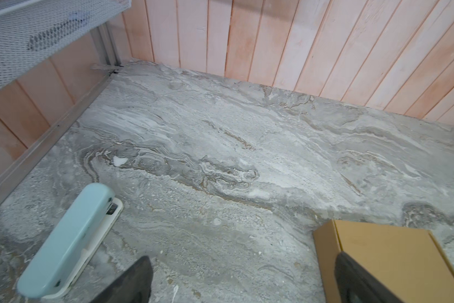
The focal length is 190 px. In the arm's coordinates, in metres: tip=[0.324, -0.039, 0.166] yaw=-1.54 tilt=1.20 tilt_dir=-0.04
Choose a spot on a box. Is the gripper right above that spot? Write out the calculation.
Box: at (399, 254)
Going straight down, the gripper lands at: (219, 301)
Error right in the picture ≈ 0.209 m
Error up in the picture ≈ 0.042 m
Picture right, in the arm's axes = (cos(yaw), sin(yaw)) = (cos(-1.54), sin(-1.54)) = (0.031, -1.000)
Picture up, in the arm's axes = (-sin(yaw), cos(yaw)) = (1.000, 0.031)
Move = error right * picture right + error up * picture up = 0.209 * (0.031, -1.000) + 0.042 * (1.000, 0.031) = (0.048, -0.208) m
Goal = tip + move = (0.324, -0.039) + (0.048, -0.208) = (0.372, -0.247) m
Distance to move = sqrt(0.048^2 + (-0.208)^2) = 0.213 m
Lined up (within 0.02 m)? 0.213 >= 0.02, so no
